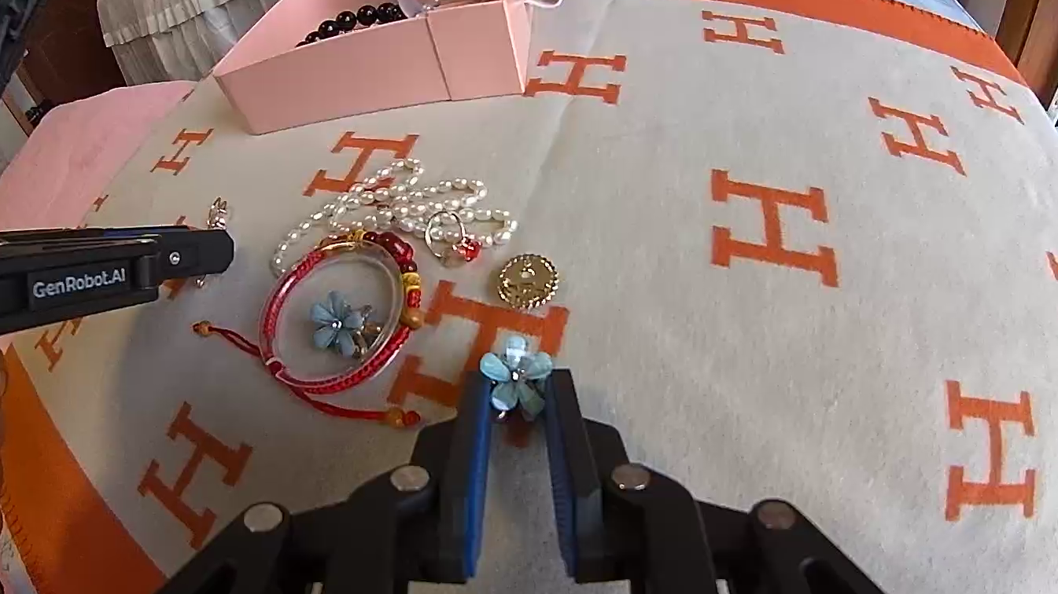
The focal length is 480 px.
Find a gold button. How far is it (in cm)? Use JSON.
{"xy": [529, 282], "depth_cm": 15.0}
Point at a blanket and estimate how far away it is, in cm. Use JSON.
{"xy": [788, 346], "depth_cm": 12.4}
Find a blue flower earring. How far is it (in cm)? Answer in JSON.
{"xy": [516, 375], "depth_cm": 12.4}
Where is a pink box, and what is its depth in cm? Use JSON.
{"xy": [371, 67], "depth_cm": 21.2}
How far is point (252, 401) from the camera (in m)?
0.144
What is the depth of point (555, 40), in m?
0.246
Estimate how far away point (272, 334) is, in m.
0.156
